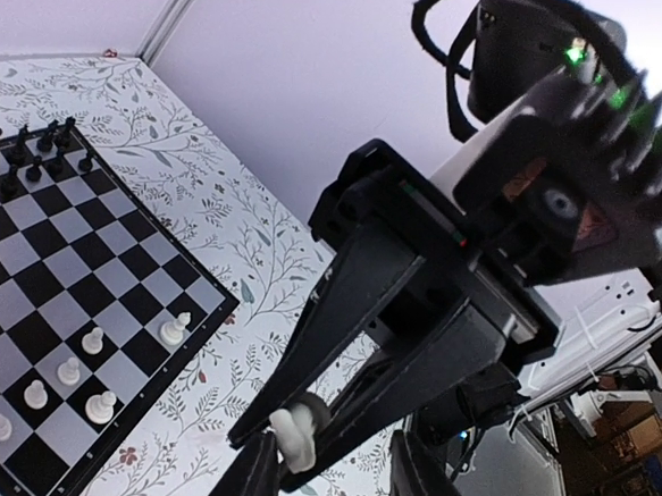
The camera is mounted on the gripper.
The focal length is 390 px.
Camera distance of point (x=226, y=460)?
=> It's roughly 27.3 centimeters from the lens.
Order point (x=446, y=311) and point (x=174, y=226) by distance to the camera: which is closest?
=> Point (x=446, y=311) is closer to the camera.
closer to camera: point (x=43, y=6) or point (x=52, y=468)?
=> point (x=52, y=468)
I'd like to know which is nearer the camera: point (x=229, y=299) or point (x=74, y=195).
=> Going with point (x=74, y=195).
